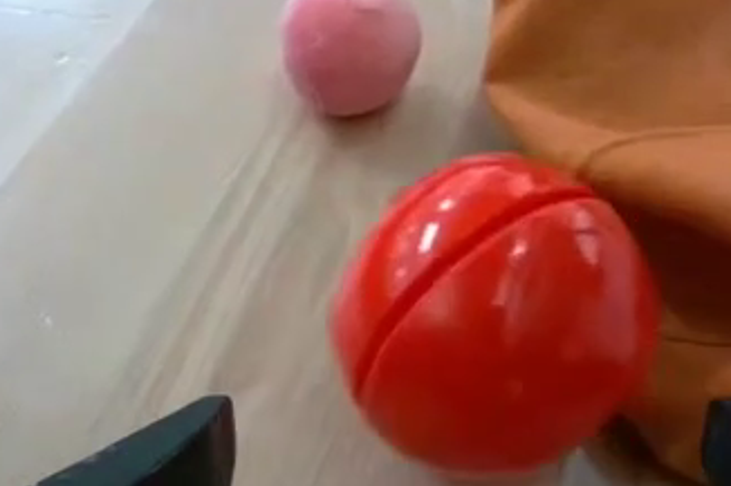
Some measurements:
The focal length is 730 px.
Input: Would the camera flash's light be weaker by the time it reached the pink ball at (350, 39) than at the red tomato-like ball at (494, 314)?
Output: yes
Input: Dragging both straight at the camera, does the pink ball at (350, 39) reach it before the red tomato-like ball at (494, 314)?
Output: no
Input: If I stand where the camera is, which way do I move my hand to go from the pink ball at (350, 39) to the red tomato-like ball at (494, 314), right or left?
Output: right
Input: If y counts upward from the bottom of the image, does min(y of the red tomato-like ball at (494, 314), y of the pink ball at (350, 39)) equal the y of the red tomato-like ball at (494, 314)?
Output: yes
Input: Which direction, right or left in the image, do you nudge the pink ball at (350, 39) to move it farther from the red tomato-like ball at (494, 314)?
Output: left
